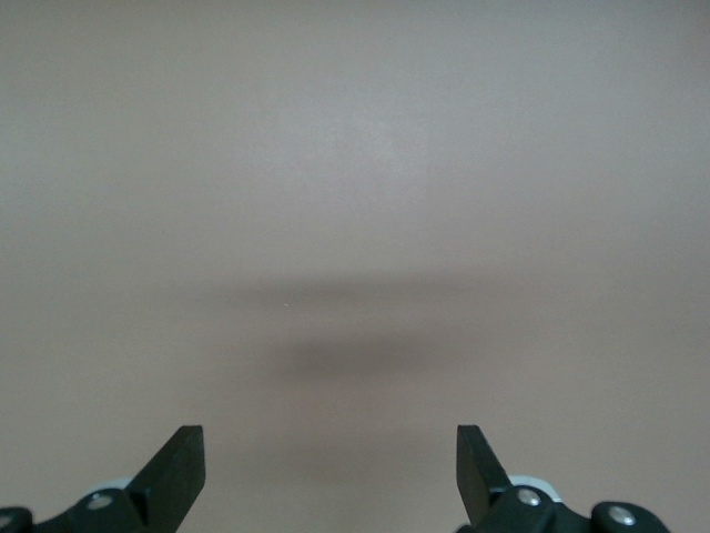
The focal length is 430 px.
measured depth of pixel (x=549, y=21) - 47.6 centimeters.
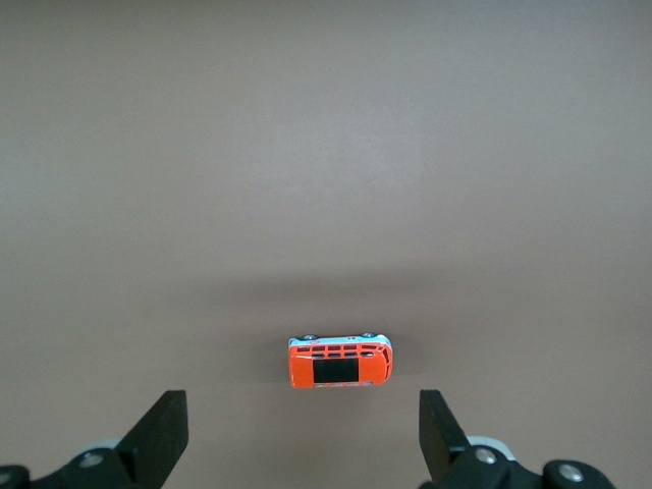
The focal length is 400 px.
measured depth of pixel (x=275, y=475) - 51.0 centimeters.
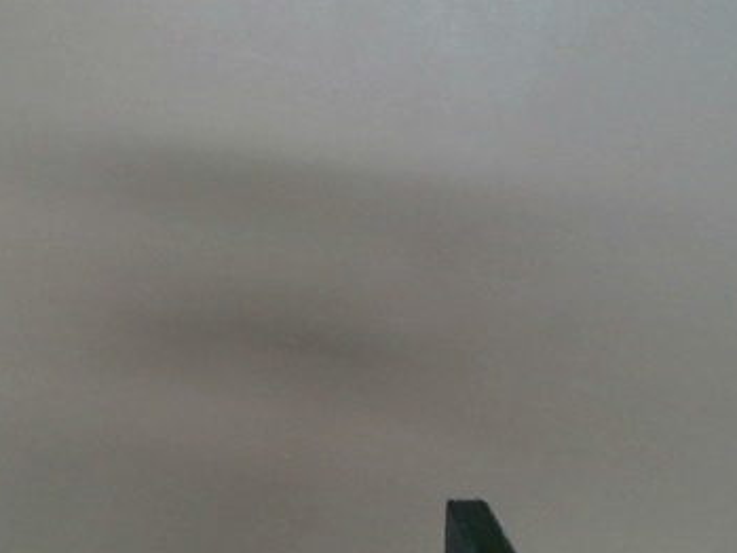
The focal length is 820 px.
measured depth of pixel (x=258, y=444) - 48.5 centimeters.
